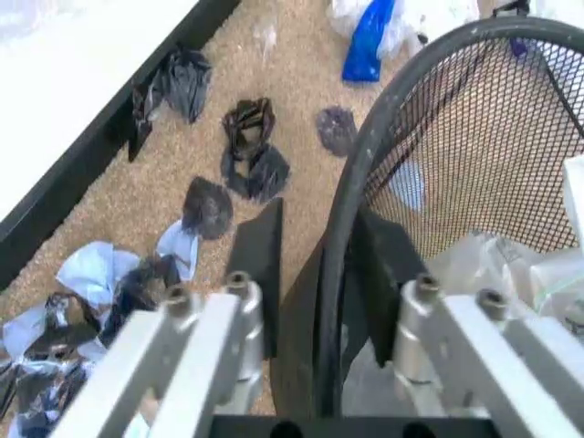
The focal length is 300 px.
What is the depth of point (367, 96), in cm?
44.4
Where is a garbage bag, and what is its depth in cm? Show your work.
Position in the image: (207, 209)
Endpoints: (184, 202), (232, 216)
Span in the image = sqrt((232 - 184)**2 + (216 - 202)**2) = 50 px
True span ~ 5.7 cm
Distance = focal length * true span / span in the image = 300 * 5.7 / 50 = 34.2 cm
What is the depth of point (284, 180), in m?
0.385
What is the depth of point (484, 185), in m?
0.449
